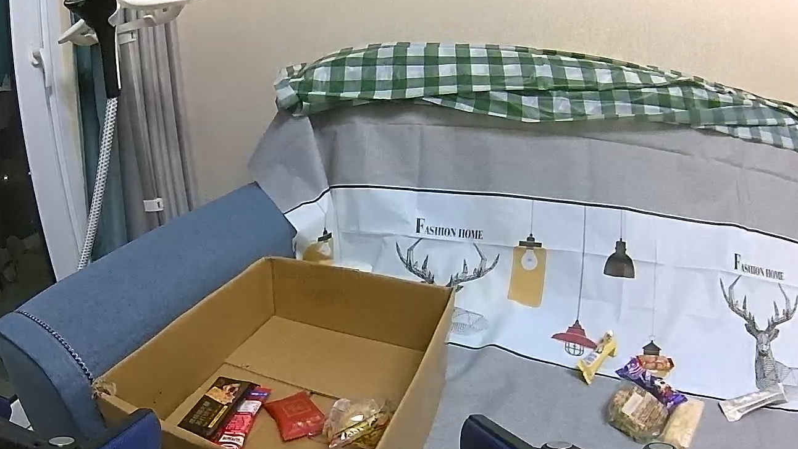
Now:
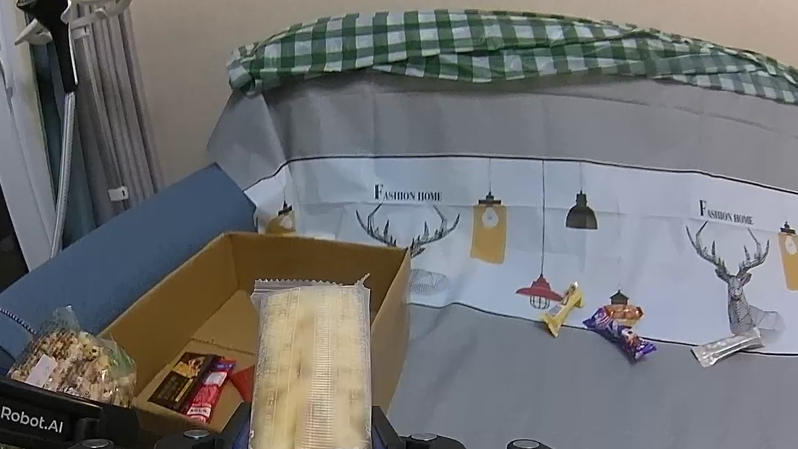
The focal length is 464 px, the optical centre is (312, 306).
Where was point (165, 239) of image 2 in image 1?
[205, 258]
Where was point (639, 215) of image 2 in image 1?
[676, 266]
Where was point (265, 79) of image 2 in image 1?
[313, 103]
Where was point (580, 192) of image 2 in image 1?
[620, 239]
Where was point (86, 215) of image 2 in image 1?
[119, 223]
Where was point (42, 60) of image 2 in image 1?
[85, 61]
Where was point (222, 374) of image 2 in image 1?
[256, 402]
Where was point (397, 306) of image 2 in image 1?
[440, 346]
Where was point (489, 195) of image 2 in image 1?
[530, 237]
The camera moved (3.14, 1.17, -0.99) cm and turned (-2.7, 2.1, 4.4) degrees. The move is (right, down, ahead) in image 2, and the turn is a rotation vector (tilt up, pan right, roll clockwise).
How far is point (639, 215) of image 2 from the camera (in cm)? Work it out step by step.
Same point in image 1: (676, 266)
Lens distortion: too large to triangulate
Depth ≈ 62.3 cm
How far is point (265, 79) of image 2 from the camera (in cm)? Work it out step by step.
Same point in image 1: (313, 103)
Lens distortion: too large to triangulate
Depth ≈ 81.0 cm
